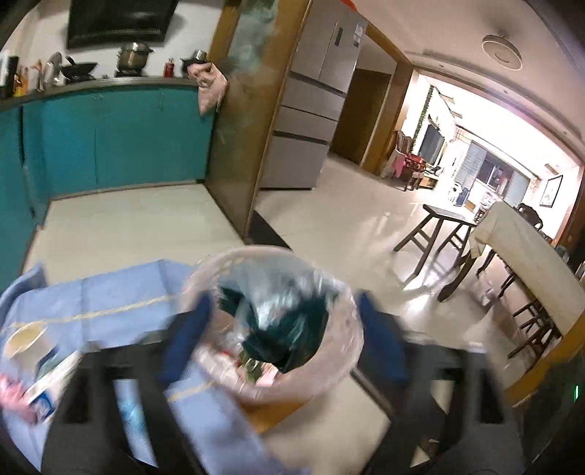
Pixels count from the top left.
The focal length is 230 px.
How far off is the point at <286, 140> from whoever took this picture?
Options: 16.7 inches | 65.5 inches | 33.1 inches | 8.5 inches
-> 65.5 inches
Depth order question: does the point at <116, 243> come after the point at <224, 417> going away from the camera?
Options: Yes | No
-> Yes
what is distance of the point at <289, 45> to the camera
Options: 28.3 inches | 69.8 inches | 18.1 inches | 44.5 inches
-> 28.3 inches
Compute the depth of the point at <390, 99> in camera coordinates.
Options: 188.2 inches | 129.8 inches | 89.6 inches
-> 129.8 inches
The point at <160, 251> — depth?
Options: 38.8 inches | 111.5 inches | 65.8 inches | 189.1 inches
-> 38.8 inches
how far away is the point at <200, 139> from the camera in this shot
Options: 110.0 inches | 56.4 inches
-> 56.4 inches
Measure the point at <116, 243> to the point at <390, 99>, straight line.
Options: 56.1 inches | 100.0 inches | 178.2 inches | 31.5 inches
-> 178.2 inches
